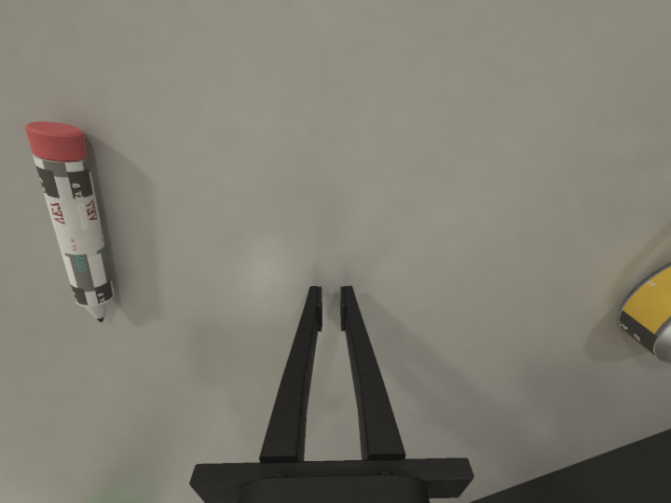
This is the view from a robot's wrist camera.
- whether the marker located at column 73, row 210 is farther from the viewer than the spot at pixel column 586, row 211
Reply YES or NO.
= NO.
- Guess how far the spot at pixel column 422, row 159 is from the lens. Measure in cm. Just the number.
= 13.7
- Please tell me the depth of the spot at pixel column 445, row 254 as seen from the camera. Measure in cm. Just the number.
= 17.1
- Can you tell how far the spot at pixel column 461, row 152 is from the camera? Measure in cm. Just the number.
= 13.7
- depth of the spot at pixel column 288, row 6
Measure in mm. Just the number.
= 102
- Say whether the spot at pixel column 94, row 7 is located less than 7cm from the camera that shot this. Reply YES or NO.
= NO.
